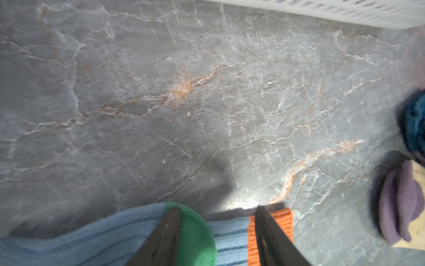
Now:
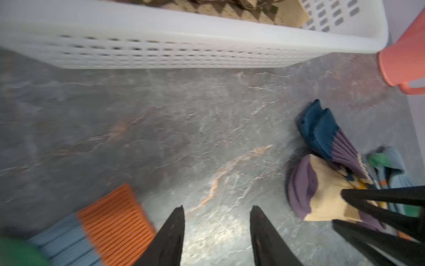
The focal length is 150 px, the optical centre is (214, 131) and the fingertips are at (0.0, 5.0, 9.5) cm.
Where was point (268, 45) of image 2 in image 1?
out of view
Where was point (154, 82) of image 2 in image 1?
[228, 28]
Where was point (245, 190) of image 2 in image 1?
[324, 194]
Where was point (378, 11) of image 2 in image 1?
out of view
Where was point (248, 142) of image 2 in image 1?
[335, 132]
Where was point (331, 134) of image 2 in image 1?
out of view
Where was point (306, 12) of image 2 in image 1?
out of view
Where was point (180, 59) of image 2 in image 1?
out of view
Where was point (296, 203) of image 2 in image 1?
[390, 224]
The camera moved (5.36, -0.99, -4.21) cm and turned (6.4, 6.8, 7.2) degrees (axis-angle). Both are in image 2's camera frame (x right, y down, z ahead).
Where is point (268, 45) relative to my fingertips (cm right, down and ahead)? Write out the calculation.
Match in image 1: out of view, so can't triangulate
Depth ~ 9.1 cm
Right of the camera ~ 3.3 cm
Down from the camera ~ -4.9 cm
Offset = (right, down, depth) - fingertips = (3.3, -4.9, 9.1) - (0.0, 5.0, 9.5) = (3.3, -9.9, -0.4) cm
Would closing now pinch that exact spot? no
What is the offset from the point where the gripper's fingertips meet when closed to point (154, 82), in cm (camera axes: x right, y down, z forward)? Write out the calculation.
Match in image 1: (228, 28)
Lens distortion: small
Without the rotation = (228, 28) rotated by (-6.4, -6.8, -7.2) degrees = (199, 51)
Disparity in x = 199 - 154 = 45 px
Pixels from centre = 199 - 214 = -15 px
Depth = (focal length * move right - pixels from centre * move ahead) / disparity = (150 * 5.36 - (-15) * (-4.21)) / 45 = (804 - 63.15) / 45 = 740.85 / 45 = 16.5 cm
Right of the camera ~ -6.6 cm
Down from the camera ~ -5.1 cm
Offset = (right, down, depth) - fingertips = (-6.6, -5.1, 16.5) - (0.0, 5.0, 9.5) = (-6.6, -10.1, 7.0) cm
Would closing now pinch that exact spot? no
